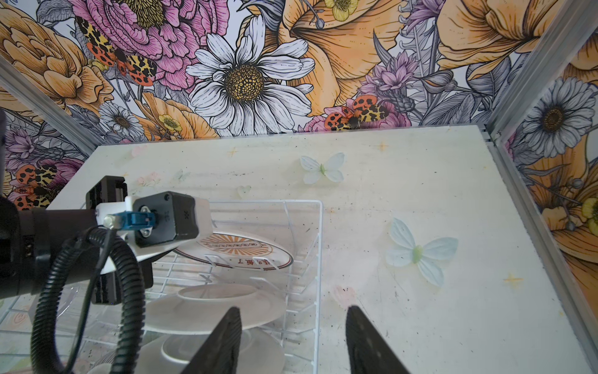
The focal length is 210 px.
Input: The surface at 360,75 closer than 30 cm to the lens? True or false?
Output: False
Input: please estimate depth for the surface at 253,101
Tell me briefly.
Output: The surface at 253,101 sits about 52.8 cm away.
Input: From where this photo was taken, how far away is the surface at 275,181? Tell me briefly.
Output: Maybe 48.3 cm.
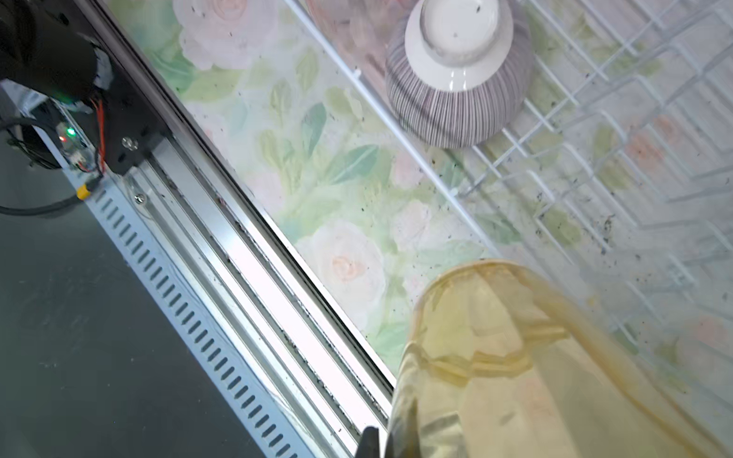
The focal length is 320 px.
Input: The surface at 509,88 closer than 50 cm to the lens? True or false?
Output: True
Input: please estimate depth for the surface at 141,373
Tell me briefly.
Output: The surface at 141,373 sits about 32.6 cm away.
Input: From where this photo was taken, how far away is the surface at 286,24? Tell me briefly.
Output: Maybe 32.4 cm.
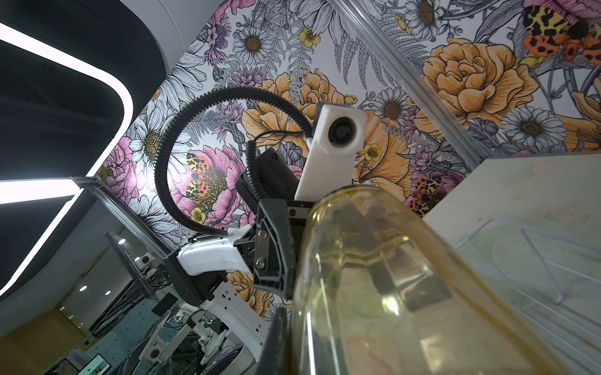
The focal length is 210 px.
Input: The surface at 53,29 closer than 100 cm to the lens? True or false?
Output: False
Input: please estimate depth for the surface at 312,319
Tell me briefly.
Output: The surface at 312,319 sits about 9.2 cm away.
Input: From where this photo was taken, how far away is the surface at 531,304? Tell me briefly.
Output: Maybe 31.5 cm.
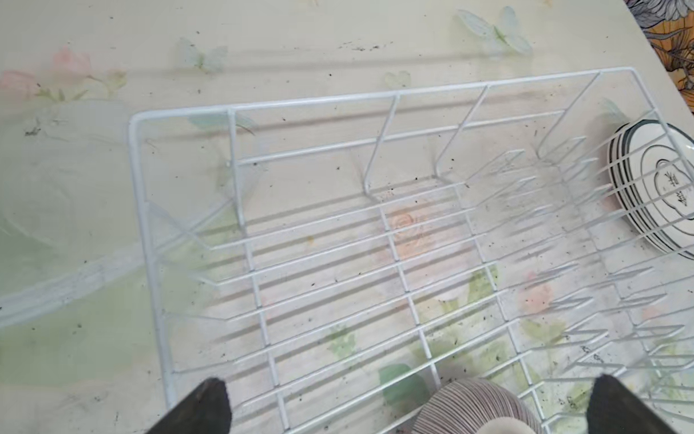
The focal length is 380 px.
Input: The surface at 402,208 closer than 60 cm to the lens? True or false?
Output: True
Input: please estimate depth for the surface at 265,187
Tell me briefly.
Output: The surface at 265,187 sits about 34.6 cm away.
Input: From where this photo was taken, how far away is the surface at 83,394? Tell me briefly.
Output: Maybe 28.0 cm.
